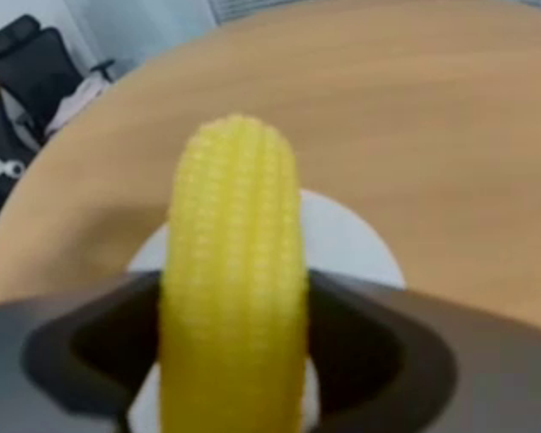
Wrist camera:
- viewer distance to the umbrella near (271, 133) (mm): No umbrella in this image.
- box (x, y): Can't see any box.
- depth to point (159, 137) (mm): 247
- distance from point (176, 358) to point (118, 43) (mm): 1632
